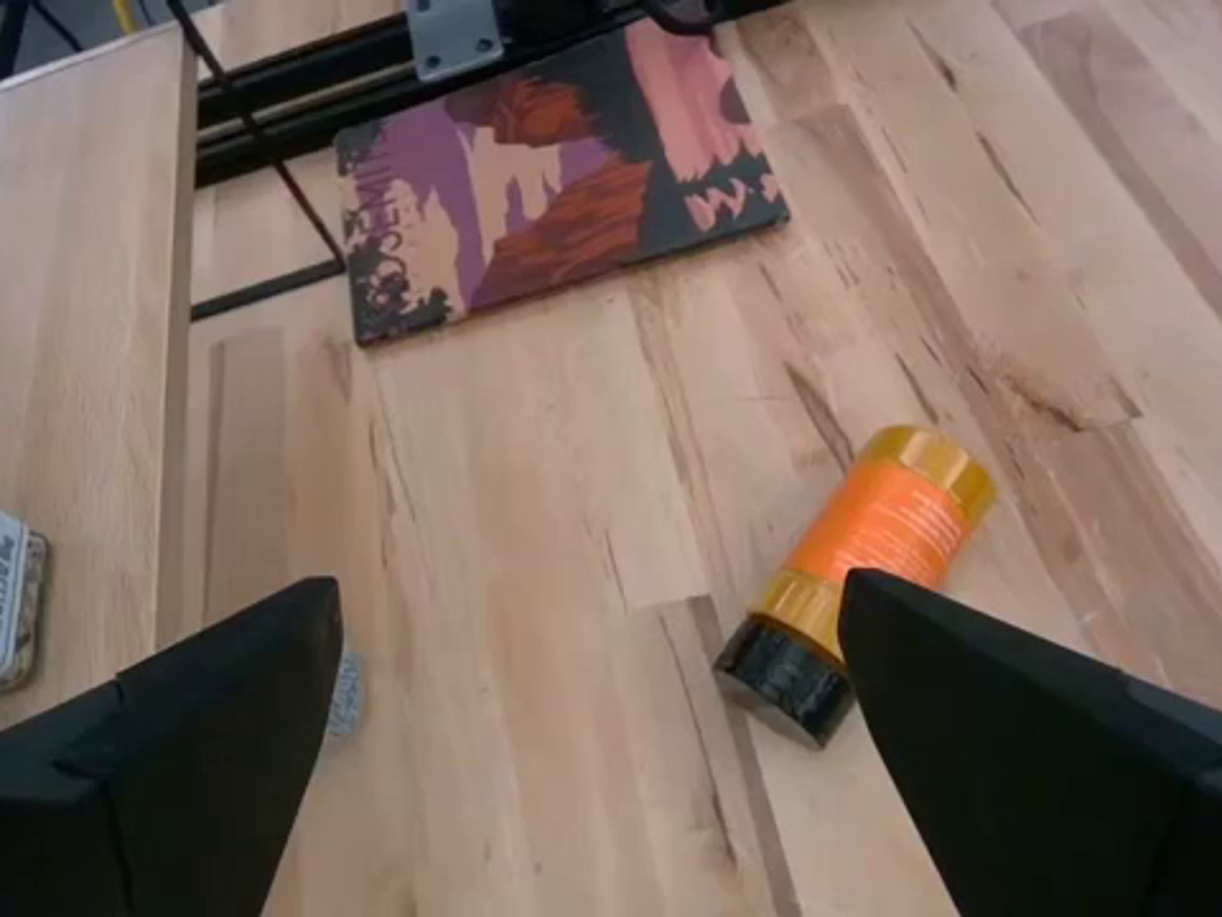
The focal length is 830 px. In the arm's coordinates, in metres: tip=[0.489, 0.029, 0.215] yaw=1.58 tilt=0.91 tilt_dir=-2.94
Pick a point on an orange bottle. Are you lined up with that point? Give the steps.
Orange bottle: at (884, 520)
Where the gripper would land if it went straight down: (703, 823)
Error right in the picture ≈ 0.071 m
Error up in the picture ≈ 0.085 m
Picture right, in the arm's axes = (cos(yaw), sin(yaw)) = (cos(1.58), sin(1.58)) = (-0.009, 1.000)
Picture up, in the arm's axes = (-sin(yaw), cos(yaw)) = (-1.000, -0.009)
Move = error right × picture right + error up × picture up = 0.071 × (-0.009, 1.000) + 0.085 × (-1.000, -0.009) = (-0.086, 0.070) m
Target = tip + move = (0.489, 0.029) + (-0.086, 0.070) = (0.403, 0.099) m
Length of the move = √((-0.086)² + 0.070²) = 0.111 m
Lined up (within 0.02 m)? 0.111 ≥ 0.02, so no
